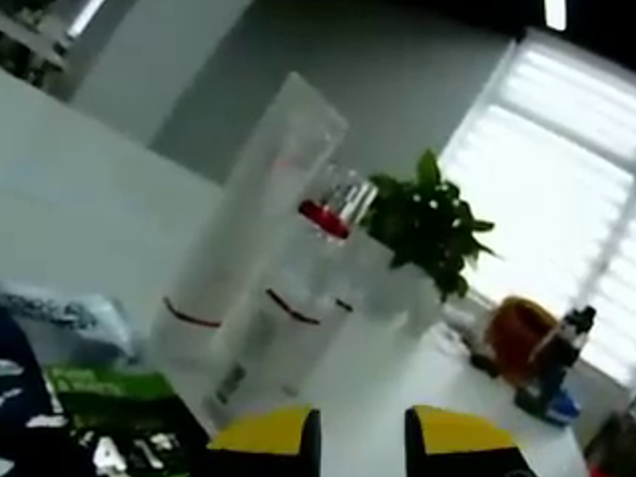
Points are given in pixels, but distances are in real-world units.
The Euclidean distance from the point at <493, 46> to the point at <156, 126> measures eight feet.
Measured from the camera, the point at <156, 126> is nine feet away.
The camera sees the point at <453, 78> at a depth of eight feet.
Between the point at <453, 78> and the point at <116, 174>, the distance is eight feet.
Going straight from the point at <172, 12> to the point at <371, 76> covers five feet.
